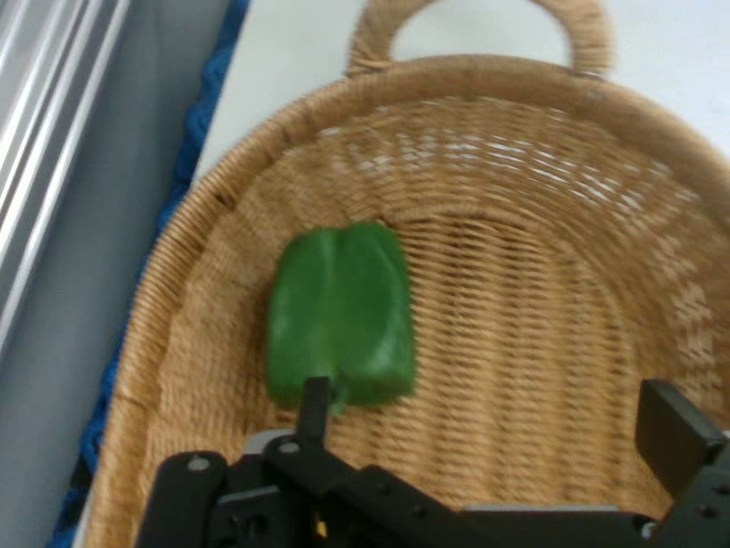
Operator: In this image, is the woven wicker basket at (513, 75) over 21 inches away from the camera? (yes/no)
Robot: No
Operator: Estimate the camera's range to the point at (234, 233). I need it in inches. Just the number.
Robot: 12.8
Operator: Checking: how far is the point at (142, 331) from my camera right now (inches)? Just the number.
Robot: 11.5
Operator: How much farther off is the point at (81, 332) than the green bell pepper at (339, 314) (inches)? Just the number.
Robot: 12.4
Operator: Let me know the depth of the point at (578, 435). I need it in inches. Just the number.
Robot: 12.5
